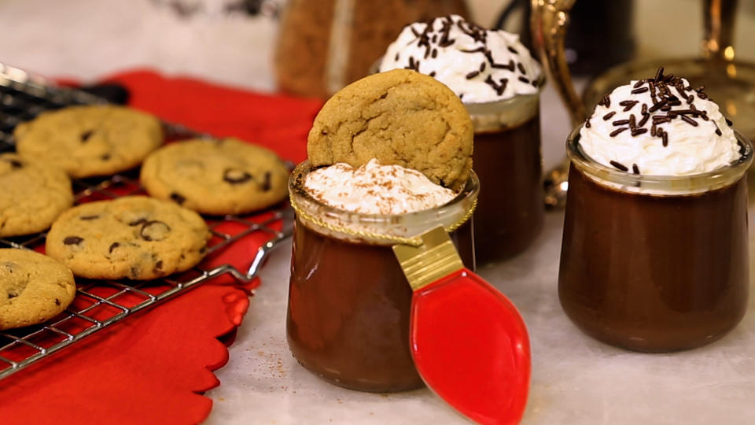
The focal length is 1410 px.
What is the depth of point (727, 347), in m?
0.58
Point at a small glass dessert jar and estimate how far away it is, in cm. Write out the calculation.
Pixel: (360, 287)
Endpoints: (333, 383), (379, 215)
Apparent size = √((379 − 333)² + (383 − 215)²) = 174 px
Physical size ≈ 6.7 cm
Depth = focal length × physical size / apparent size = 1410 × 6.7 / 174 = 54.3 cm
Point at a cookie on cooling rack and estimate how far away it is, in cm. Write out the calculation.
Pixel: (127, 238)
Endpoints: (47, 240), (209, 237)
Apparent size = √((209 − 47)² + (240 − 237)²) = 162 px
Physical size ≈ 7.2 cm
Depth = focal length × physical size / apparent size = 1410 × 7.2 / 162 = 62.7 cm
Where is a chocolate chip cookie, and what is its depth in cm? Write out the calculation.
Pixel: (396, 127)
Endpoints: (314, 118), (472, 135)
Apparent size = √((472 − 314)² + (135 − 118)²) = 159 px
Physical size ≈ 6.2 cm
Depth = focal length × physical size / apparent size = 1410 × 6.2 / 159 = 55.0 cm
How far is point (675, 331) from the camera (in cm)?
56.5
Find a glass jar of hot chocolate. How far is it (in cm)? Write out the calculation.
Pixel: (494, 121)
Endpoints: (451, 15), (529, 244)
Apparent size = √((529 − 451)² + (244 − 15)²) = 242 px
Physical size ≈ 10.7 cm
Depth = focal length × physical size / apparent size = 1410 × 10.7 / 242 = 62.3 cm
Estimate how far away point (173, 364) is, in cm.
56.5
